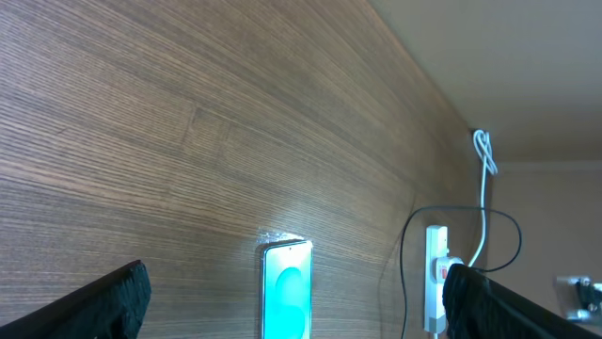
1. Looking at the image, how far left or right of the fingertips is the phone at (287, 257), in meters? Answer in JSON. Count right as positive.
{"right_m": -0.015}
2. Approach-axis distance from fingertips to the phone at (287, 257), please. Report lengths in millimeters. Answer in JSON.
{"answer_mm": 191}
